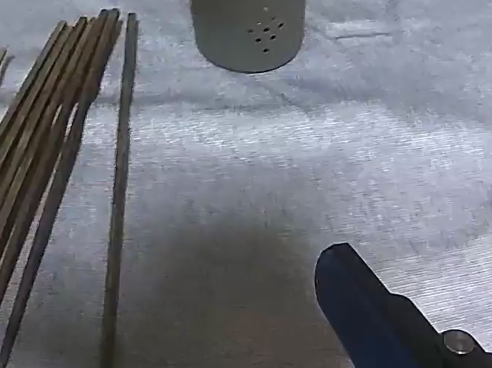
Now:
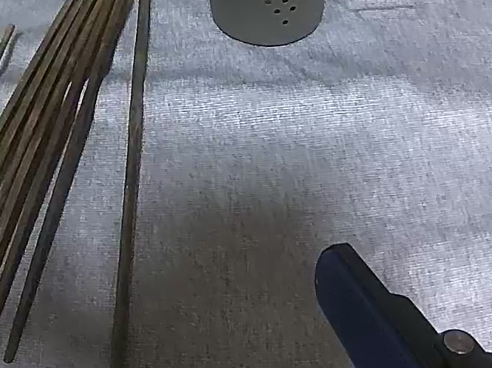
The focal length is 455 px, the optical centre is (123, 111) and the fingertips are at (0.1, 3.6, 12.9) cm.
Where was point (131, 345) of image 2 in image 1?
[119, 354]
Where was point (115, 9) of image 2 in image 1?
[104, 35]
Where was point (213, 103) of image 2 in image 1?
[196, 127]
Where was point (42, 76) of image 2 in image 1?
[33, 98]
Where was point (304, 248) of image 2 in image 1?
[282, 262]
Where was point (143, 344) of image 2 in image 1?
[130, 352]
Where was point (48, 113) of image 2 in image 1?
[39, 134]
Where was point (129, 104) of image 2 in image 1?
[116, 127]
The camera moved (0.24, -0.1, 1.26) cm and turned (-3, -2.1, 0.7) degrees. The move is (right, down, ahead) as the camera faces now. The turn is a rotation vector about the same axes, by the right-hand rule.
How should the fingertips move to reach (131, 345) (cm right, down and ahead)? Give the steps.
Same point in image 1: (119, 354)
Lens distortion: too large to triangulate
Depth by eye ~ 17.7 cm
Right of the camera ~ 0.4 cm
Down from the camera ~ 10.1 cm
Offset = (right, down, depth) - fingertips = (0.4, 10.1, 17.7) - (0.1, 3.6, 12.9) = (0.3, 6.5, 4.8) cm
Would closing now pinch that exact spot? no
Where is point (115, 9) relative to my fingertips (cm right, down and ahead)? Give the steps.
Same point in image 1: (104, 35)
Lens distortion: small
Without the rotation = (104, 35) rotated by (3, 2.1, -0.7) degrees = (120, 10)
Shift in x = 120 - 115 = 5 px, too small to triangulate
Depth by eye ~ 30.4 cm
Right of the camera ~ -0.5 cm
Down from the camera ~ -7.0 cm
Offset = (right, down, depth) - fingertips = (-0.5, -7.0, 30.4) - (0.1, 3.6, 12.9) = (-0.6, -10.6, 17.5) cm
Would closing now pinch that exact spot? no
